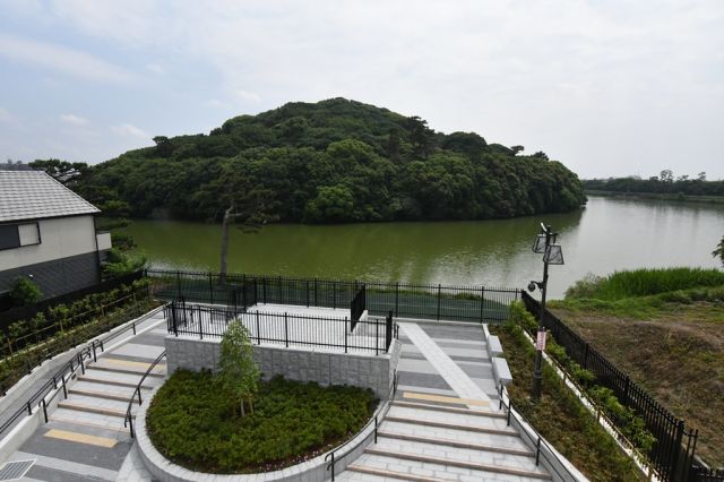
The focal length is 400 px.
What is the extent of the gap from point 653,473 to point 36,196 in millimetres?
21074

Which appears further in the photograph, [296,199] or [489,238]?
[296,199]

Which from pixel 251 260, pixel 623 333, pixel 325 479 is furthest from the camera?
pixel 251 260

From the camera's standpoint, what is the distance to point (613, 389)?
9406 millimetres

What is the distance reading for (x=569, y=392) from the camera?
9664mm

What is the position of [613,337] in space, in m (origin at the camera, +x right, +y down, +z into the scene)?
(8.95, 3.44, 14.09)

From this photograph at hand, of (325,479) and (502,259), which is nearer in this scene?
(325,479)

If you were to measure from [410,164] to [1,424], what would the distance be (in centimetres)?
5861

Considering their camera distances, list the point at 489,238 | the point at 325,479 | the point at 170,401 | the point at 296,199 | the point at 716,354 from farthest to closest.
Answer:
the point at 296,199, the point at 489,238, the point at 716,354, the point at 170,401, the point at 325,479

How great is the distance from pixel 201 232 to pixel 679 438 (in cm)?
4857

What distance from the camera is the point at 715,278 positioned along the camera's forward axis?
67.3ft

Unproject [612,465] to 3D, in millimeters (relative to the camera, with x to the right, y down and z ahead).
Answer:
(4673, 4187, 7387)

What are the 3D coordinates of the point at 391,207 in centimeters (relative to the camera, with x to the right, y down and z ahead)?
(432, -481, 5709)

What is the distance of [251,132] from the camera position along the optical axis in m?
74.8

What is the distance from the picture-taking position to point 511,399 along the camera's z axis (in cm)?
962

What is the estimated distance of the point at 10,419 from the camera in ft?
30.3

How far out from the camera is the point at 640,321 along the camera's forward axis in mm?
15312

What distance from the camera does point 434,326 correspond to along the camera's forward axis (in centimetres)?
1475

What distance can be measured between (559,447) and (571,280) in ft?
68.8

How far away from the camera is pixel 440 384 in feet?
34.9

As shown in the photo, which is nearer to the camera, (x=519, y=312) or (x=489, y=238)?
(x=519, y=312)

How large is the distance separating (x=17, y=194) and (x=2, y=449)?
10921 millimetres

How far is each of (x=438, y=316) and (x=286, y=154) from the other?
1895 inches
